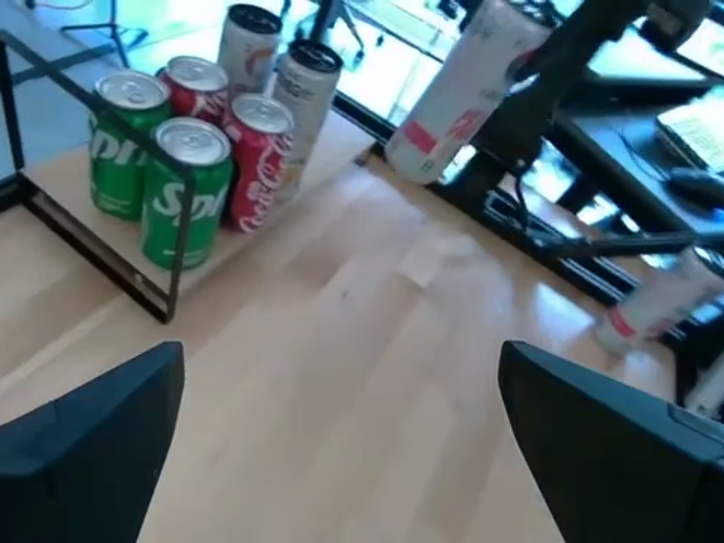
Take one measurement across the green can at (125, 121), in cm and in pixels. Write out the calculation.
True size ~ 12.3 cm
Edges: (100, 209), (140, 72)
Size in the image = sqrt((140 - 100)**2 + (209 - 72)**2) = 143 px
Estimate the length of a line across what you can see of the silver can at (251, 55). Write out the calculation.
True size ~ 4.8 cm
Edges: (220, 49), (272, 59)
Size in the image = sqrt((272 - 220)**2 + (59 - 49)**2) = 53 px
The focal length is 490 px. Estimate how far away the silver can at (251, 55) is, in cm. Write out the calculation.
Distance from the camera = focal length * true size / size in the image = 490 * 4.8 / 53 = 44.4 cm
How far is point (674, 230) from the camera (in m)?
0.761
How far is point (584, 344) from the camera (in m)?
0.608
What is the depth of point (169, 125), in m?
0.366
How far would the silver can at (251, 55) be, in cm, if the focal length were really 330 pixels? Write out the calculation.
Distance from the camera = focal length * true size / size in the image = 330 * 4.8 / 53 = 29.9 cm
